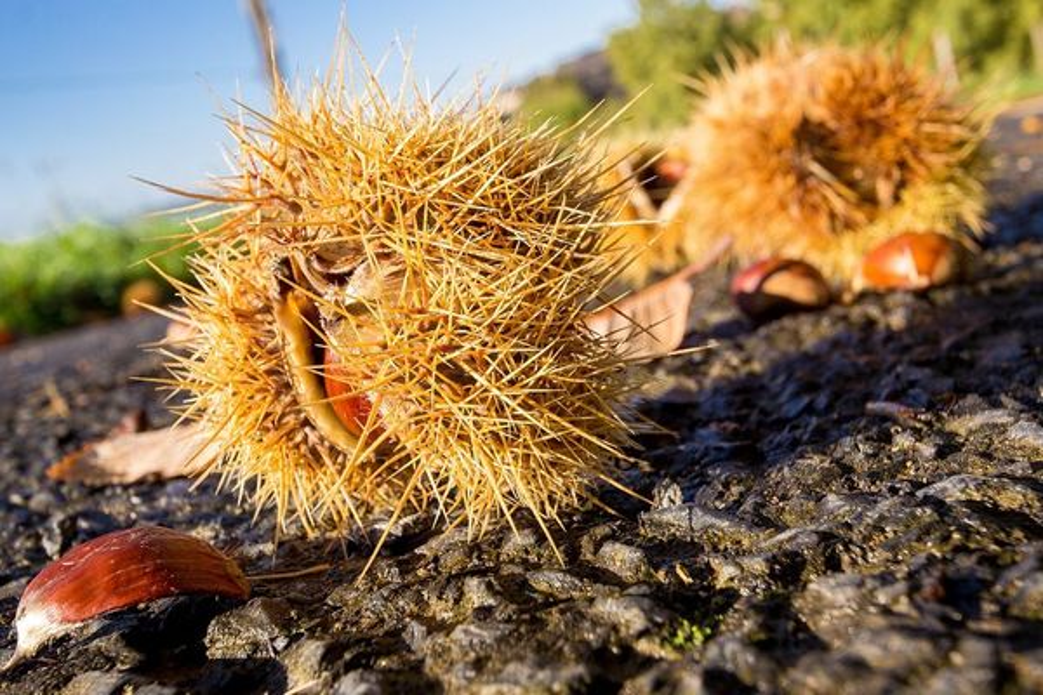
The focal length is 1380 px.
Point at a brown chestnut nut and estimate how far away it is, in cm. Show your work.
Position in the image: (120, 581)
Opposite edges: (16, 612), (225, 555)
Size in pixels = √((225 - 16)² + (612 - 555)²) = 217 px
Actual size ≈ 3.0 cm
Depth = focal length × actual size / size in pixels = 1380 × 3.0 / 217 = 19.1 cm
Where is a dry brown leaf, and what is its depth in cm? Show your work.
Position in the image: (136, 457)
Opposite edges: (47, 471), (214, 445)
Size in pixels = √((214 - 47)² + (471 - 445)²) = 169 px
Actual size ≈ 3.3 cm
Depth = focal length × actual size / size in pixels = 1380 × 3.3 / 169 = 26.9 cm
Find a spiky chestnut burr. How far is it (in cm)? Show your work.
Position in the image: (404, 313)
Opposite edges: (233, 122), (577, 504)
Size in pixels = √((577 - 233)² + (504 - 122)²) = 514 px
Actual size ≈ 7.4 cm
Depth = focal length × actual size / size in pixels = 1380 × 7.4 / 514 = 19.9 cm
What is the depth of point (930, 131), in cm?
32.3
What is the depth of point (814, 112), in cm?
32.5
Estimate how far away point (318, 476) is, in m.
0.208
